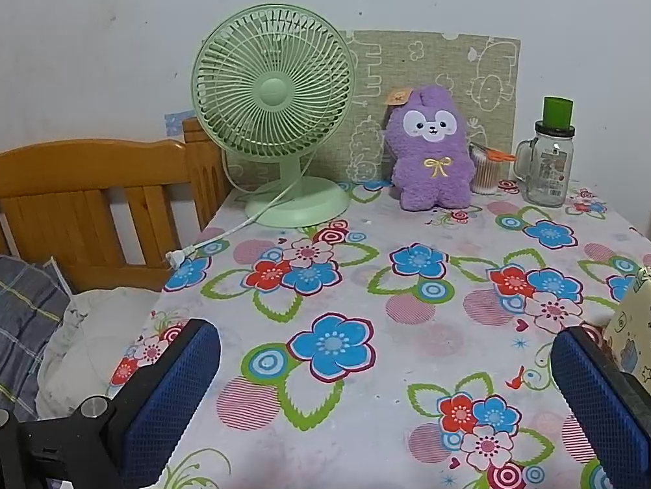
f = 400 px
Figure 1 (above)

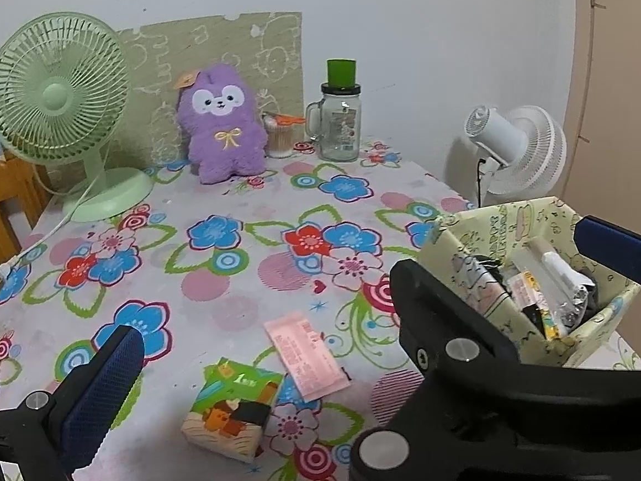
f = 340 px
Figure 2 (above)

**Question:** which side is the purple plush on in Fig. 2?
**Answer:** left

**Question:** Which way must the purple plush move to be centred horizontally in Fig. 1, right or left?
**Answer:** left

